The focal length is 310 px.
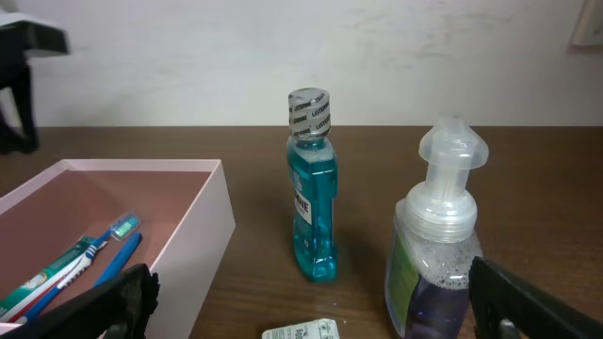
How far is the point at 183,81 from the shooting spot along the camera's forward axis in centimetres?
62.3

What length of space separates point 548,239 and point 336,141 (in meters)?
0.334

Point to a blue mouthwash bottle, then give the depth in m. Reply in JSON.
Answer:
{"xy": [311, 188], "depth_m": 0.235}

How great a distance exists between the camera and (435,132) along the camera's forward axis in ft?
0.583

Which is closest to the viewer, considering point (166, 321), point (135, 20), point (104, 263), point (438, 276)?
point (438, 276)

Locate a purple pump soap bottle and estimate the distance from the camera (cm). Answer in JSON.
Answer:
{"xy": [443, 254], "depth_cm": 17.7}

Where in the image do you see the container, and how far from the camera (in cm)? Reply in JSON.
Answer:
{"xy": [203, 226], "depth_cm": 28.0}

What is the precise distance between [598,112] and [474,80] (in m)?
0.230

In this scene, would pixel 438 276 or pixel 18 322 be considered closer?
pixel 438 276

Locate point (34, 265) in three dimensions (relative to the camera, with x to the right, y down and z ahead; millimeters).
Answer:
(-273, 100, 312)

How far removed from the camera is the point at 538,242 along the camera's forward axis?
1.054 ft

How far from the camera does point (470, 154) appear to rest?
0.530ft

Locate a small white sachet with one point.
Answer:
[301, 331]

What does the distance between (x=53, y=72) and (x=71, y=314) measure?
797mm

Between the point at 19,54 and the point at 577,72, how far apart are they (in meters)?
0.753

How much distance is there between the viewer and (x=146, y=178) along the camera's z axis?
345mm

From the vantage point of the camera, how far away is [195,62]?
0.598m

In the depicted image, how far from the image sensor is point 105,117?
695 mm

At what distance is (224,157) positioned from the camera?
53.3 centimetres

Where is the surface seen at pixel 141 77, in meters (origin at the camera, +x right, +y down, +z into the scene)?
(-0.326, -0.188, 0.631)

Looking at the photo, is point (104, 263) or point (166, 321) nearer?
point (166, 321)
